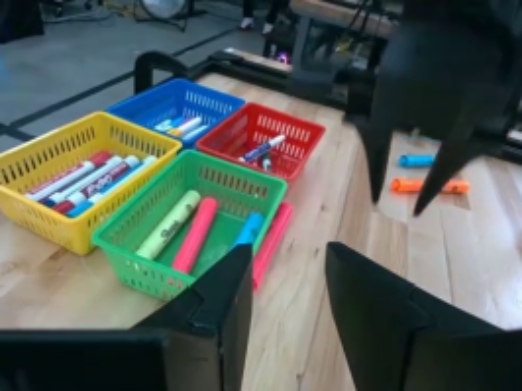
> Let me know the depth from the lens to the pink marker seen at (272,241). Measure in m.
It's roughly 0.344 m from the lens.
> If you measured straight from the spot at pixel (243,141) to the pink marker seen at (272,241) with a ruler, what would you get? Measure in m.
Around 0.196 m.
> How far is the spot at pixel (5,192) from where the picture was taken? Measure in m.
0.272 m, roughly.
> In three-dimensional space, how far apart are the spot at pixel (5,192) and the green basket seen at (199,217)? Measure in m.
Approximately 0.159 m.
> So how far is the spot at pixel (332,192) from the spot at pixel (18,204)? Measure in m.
The distance is about 0.335 m.
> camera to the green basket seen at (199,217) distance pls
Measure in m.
About 0.342 m.
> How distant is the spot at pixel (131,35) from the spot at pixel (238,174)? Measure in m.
I get 3.982 m.
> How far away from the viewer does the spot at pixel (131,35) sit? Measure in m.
It's 3.707 m away.
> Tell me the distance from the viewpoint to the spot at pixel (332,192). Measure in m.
Looks like 0.455 m.
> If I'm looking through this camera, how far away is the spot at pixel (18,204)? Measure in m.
Roughly 0.277 m from the viewpoint.
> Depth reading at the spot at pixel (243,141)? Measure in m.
Approximately 0.495 m.
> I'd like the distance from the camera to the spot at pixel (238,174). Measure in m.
Its depth is about 0.355 m.
